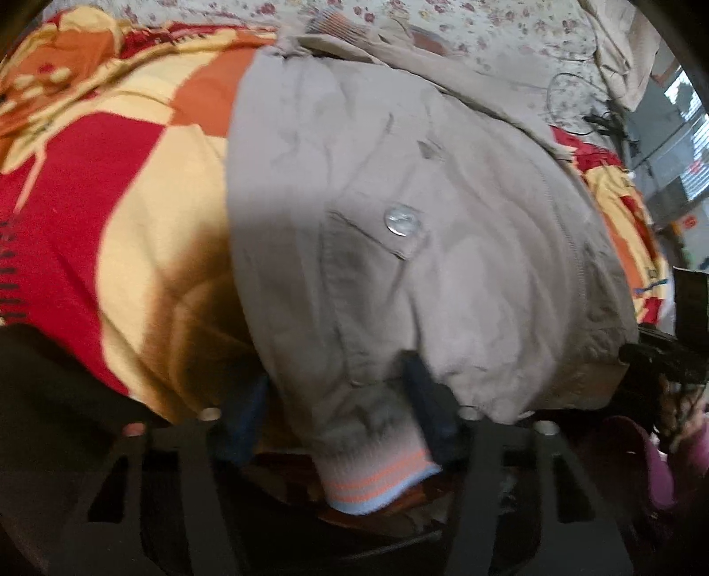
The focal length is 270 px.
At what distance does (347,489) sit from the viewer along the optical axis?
0.105 meters

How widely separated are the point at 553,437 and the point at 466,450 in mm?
30

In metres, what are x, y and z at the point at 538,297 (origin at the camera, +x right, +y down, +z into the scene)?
(0.132, 0.005, 0.149)

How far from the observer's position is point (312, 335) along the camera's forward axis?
10.8 centimetres

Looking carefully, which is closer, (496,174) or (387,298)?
(387,298)

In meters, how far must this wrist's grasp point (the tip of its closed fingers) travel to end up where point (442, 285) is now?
0.063

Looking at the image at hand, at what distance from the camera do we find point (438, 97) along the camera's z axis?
0.621 feet

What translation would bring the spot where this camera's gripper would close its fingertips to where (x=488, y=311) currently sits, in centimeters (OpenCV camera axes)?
(8.2, -2.3, 0.6)

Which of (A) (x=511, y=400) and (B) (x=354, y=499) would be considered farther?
(A) (x=511, y=400)

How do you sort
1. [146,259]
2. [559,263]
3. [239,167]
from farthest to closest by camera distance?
[559,263] → [239,167] → [146,259]

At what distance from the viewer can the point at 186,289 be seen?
104 mm

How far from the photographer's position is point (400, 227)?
0.132 metres

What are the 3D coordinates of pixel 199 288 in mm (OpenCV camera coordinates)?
(-61, -1, 106)

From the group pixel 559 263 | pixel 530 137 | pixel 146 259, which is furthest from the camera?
pixel 530 137

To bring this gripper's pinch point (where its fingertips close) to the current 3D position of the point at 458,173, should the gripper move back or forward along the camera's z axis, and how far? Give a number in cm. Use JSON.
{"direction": "forward", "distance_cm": 3.4}

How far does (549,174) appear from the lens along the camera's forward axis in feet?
0.772

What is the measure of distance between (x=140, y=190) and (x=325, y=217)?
0.100m

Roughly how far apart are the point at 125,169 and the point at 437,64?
0.975 feet

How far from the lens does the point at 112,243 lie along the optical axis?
0.313 feet

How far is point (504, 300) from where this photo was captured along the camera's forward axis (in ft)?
0.468

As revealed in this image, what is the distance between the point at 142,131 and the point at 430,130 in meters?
0.199

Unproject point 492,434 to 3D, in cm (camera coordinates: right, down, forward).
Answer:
(4.4, 4.3, 6.3)

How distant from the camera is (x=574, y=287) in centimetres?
15.1

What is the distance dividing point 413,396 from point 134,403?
13.4 centimetres

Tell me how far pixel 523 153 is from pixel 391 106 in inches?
6.73

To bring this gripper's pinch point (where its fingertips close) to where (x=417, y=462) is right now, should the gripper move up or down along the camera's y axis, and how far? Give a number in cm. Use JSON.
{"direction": "down", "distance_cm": 5.3}

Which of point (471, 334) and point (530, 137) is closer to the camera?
point (471, 334)
